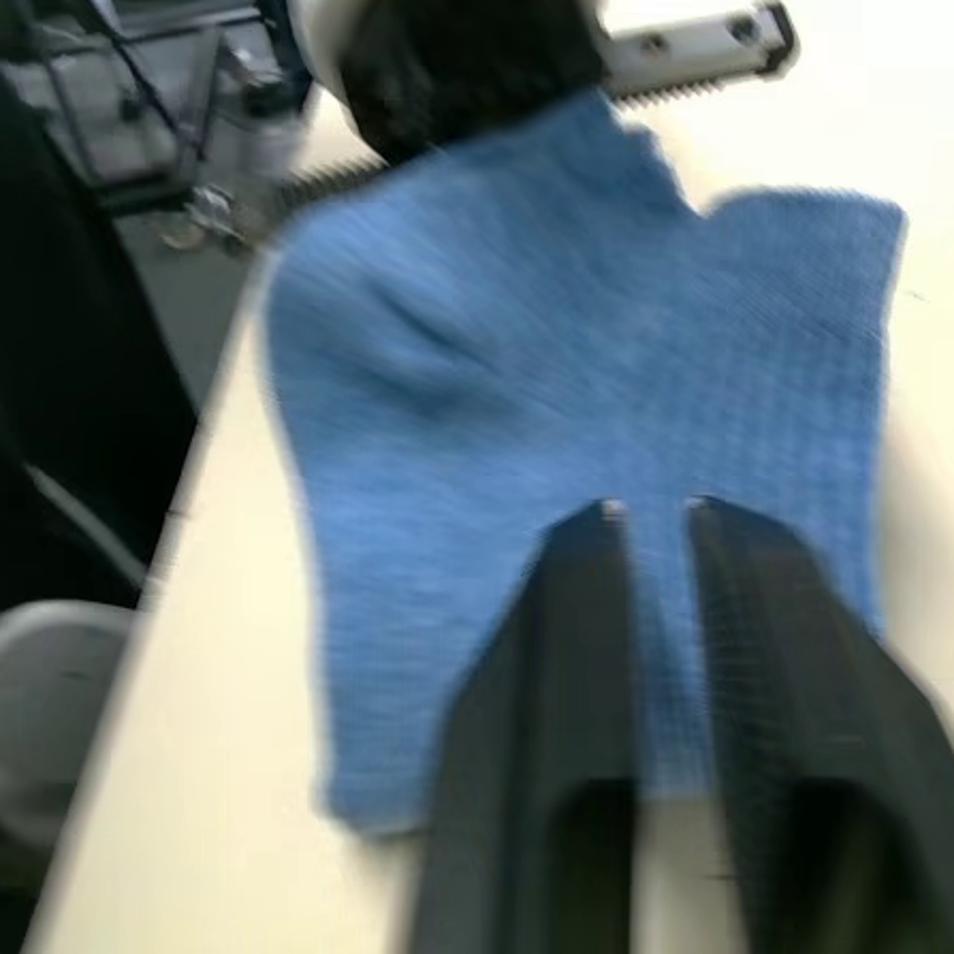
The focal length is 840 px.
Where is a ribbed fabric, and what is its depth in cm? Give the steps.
Position in the image: (515, 336)
Opposite edges: (303, 487), (881, 410)
Apparent size = √((881 - 303)² + (487 - 410)²) = 583 px
Physical size ≈ 9.6 cm
Depth = focal length · physical size / apparent size = 840 · 9.6 / 583 = 13.8 cm
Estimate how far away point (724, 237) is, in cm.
14.9
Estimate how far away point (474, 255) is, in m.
0.14
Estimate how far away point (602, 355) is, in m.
0.15
